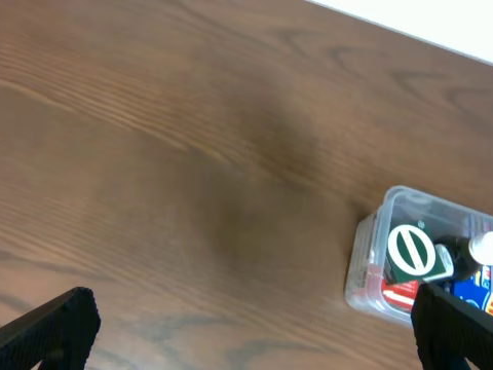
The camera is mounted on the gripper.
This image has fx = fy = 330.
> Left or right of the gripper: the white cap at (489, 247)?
Right.
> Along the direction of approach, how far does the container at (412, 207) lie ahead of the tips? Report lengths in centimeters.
24.4 centimeters.
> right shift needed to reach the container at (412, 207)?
Yes
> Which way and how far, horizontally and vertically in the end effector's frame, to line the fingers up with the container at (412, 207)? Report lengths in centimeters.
To center the container at (412, 207) on the tool axis, the gripper moves 18.1 centimeters right and 10.8 centimeters down.
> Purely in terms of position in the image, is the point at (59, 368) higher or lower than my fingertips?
The point at (59, 368) is lower in the image.
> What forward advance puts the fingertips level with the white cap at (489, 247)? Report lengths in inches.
Looks like 7.5 inches.
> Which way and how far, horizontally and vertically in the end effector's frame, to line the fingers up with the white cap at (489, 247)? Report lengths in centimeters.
It's 23.6 centimeters right and 12.2 centimeters down in the gripper's frame.
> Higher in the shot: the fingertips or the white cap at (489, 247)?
The white cap at (489, 247) is higher in the shot.
